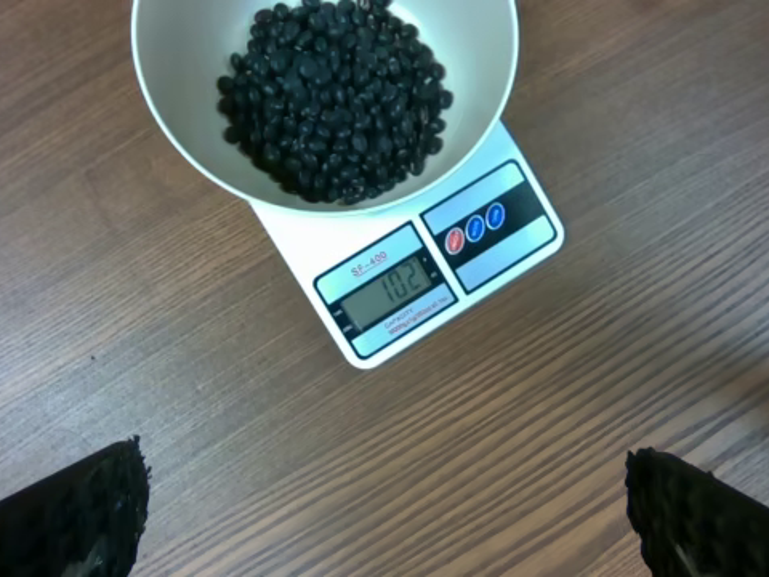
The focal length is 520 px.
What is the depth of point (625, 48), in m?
0.346
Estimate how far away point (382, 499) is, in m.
0.314
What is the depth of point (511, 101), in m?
0.338
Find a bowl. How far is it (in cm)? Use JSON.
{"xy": [191, 32], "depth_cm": 25.4}
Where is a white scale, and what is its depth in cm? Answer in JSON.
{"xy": [396, 266], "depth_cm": 30.4}
